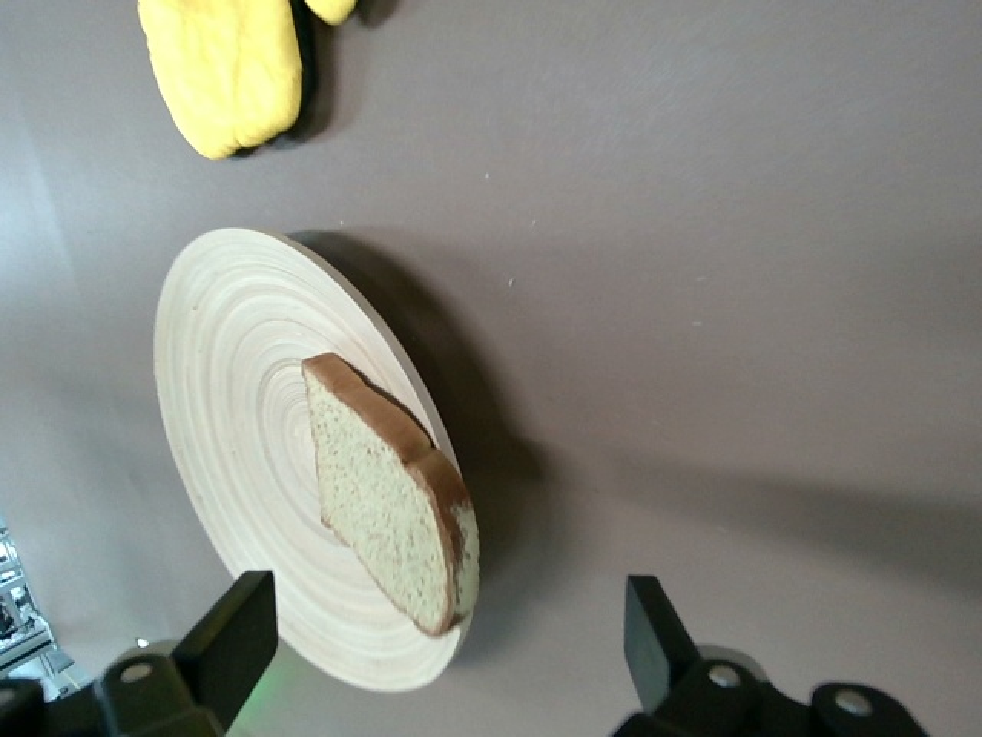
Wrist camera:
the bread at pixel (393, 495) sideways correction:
3.5 cm left
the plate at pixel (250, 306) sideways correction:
13.6 cm left
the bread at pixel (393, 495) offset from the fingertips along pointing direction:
11.4 cm
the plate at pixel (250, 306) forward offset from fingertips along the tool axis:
20.8 cm
